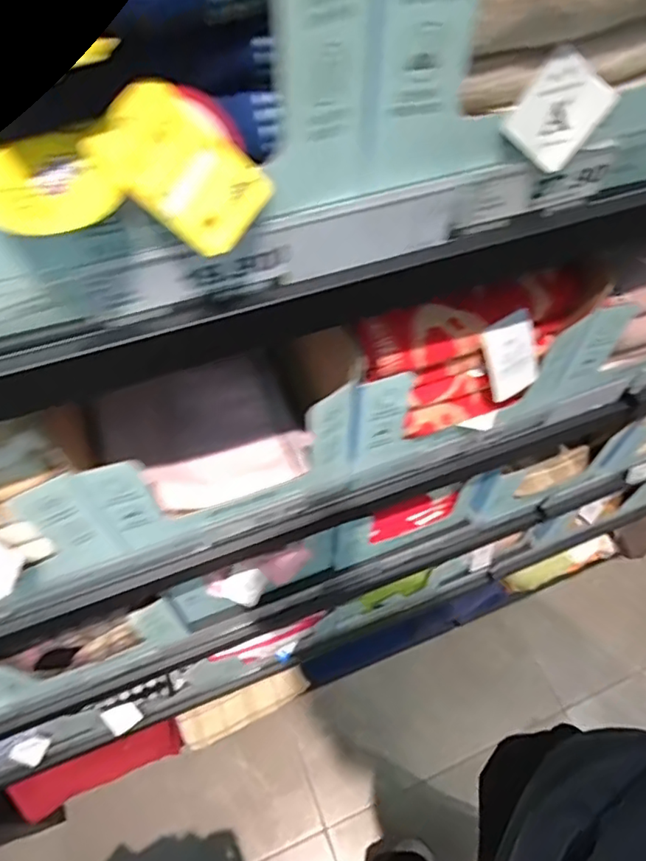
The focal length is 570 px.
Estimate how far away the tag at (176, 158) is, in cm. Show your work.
Opposite edges: (110, 105), (252, 224)
True size ≈ 7.2 cm
Apparent size = √((252 - 110)² + (224 - 105)²) = 185 px
Depth = focal length · true size / apparent size = 570 · 7.2 / 185 = 22.2 cm
